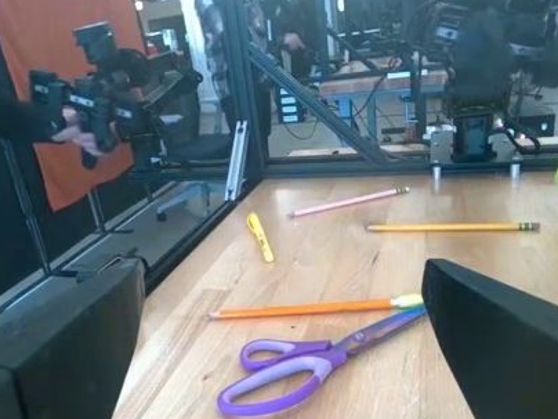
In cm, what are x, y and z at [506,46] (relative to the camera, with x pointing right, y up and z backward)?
(24.3, 17.5, -49.9)

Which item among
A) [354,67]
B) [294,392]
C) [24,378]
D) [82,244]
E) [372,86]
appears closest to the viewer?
[24,378]

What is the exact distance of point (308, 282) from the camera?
0.47 meters

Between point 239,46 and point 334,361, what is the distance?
1.852 feet

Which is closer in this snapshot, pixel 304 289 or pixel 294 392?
pixel 294 392

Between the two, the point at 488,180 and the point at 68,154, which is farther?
the point at 68,154

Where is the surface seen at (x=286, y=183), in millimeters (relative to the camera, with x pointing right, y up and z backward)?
(11, 46, -784)

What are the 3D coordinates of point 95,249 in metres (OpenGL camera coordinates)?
(-1.156, -0.252, -2.757)

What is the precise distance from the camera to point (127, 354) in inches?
3.66

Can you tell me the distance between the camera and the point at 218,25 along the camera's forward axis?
0.75m

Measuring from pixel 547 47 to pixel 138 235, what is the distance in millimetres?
2662

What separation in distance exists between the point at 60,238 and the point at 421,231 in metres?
2.53

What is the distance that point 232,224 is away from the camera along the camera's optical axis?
640 millimetres

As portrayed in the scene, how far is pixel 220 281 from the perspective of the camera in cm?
49.4

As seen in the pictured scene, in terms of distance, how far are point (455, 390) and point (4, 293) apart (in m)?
2.53

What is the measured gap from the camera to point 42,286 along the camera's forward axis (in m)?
2.36

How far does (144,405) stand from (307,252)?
262 millimetres

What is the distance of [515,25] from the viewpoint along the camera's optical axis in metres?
0.52

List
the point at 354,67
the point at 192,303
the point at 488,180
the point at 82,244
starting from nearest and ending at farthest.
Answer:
1. the point at 192,303
2. the point at 488,180
3. the point at 354,67
4. the point at 82,244

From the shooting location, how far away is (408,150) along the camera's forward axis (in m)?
0.85

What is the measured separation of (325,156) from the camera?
0.82 metres

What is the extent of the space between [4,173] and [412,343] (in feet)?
8.03

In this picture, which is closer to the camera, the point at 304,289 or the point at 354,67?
the point at 304,289
